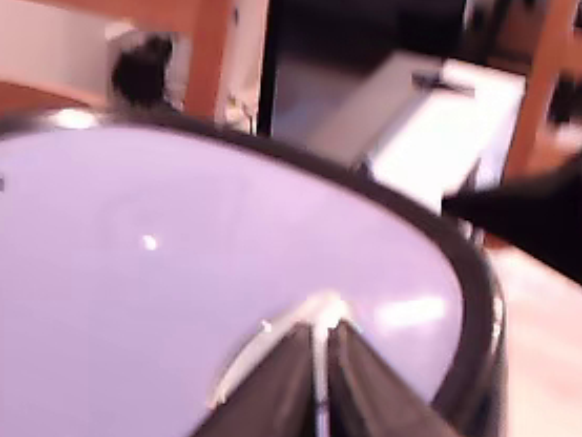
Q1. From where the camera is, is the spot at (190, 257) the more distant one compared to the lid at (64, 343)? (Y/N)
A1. Y

